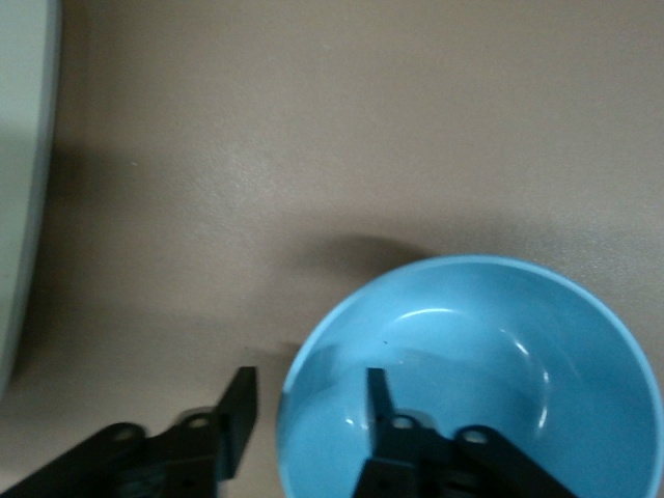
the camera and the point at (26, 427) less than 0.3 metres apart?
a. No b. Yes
b
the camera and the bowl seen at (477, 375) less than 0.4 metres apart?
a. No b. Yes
b
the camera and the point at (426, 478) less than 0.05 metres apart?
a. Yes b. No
b
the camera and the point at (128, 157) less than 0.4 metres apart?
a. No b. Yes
b
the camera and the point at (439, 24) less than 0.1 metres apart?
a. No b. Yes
a
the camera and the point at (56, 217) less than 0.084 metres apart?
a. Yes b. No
b
